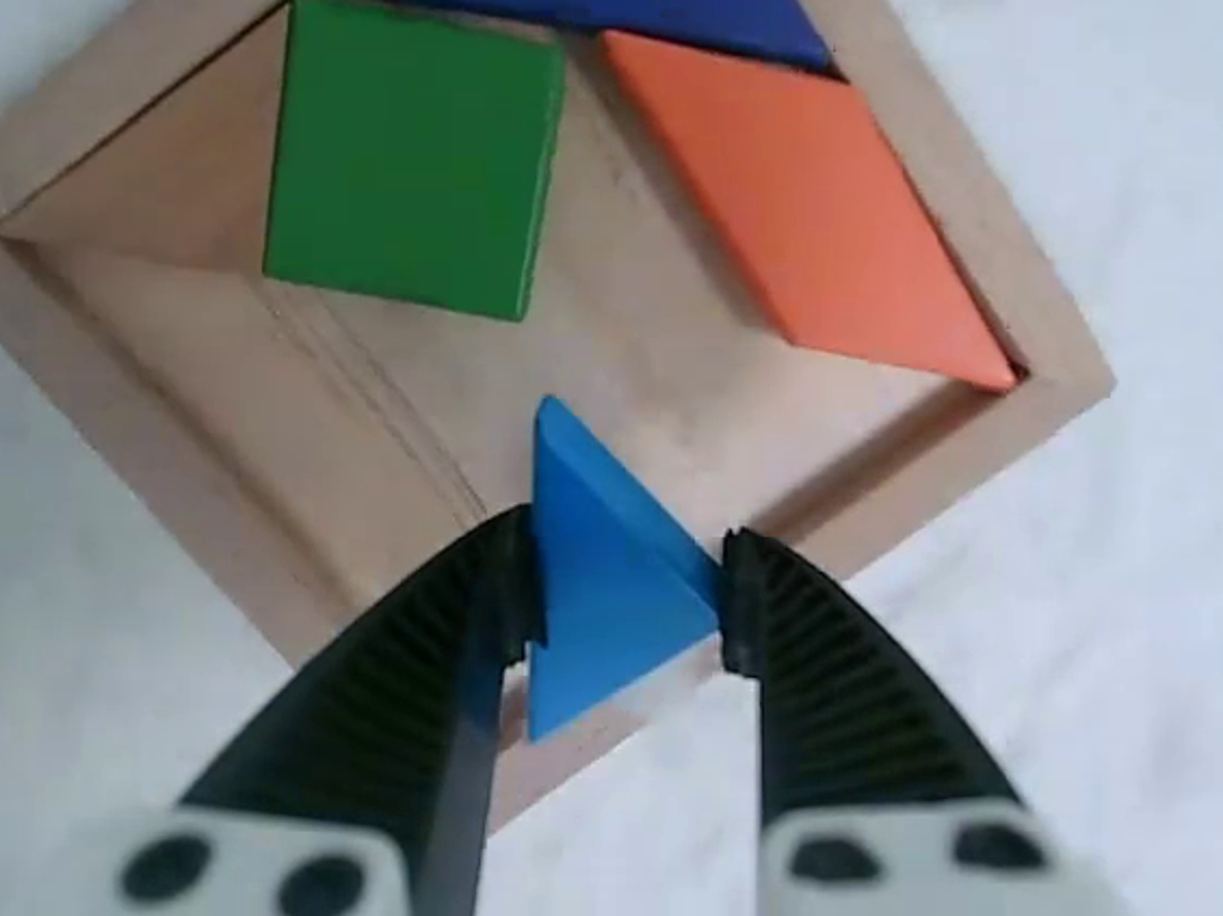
- After rotating the frame by 180°, which direction from the green square, left or right, would you look to find the orange parallelogram? Answer in JSON.
- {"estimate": "left"}
- A box must be placed so both the orange parallelogram and the green square are to its right in the image. Which one should it sit just beside, the orange parallelogram or the green square? Answer in JSON.
- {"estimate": "the green square"}
